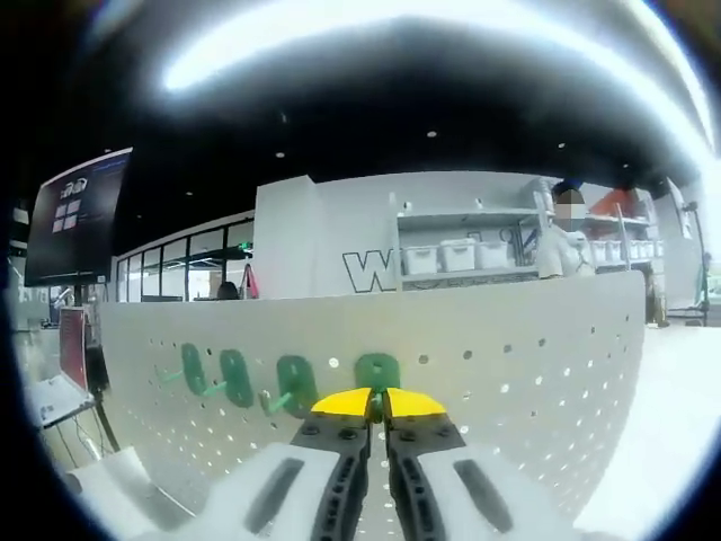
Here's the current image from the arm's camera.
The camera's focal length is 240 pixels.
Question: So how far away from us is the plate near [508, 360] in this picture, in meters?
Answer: roughly 0.121m

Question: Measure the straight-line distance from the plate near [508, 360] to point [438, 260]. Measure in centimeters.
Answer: roughly 200.0cm

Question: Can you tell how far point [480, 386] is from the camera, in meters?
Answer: roughly 0.122m

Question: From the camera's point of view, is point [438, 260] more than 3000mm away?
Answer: no

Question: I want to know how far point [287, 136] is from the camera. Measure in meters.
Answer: roughly 2.028m

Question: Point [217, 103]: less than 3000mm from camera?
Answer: yes

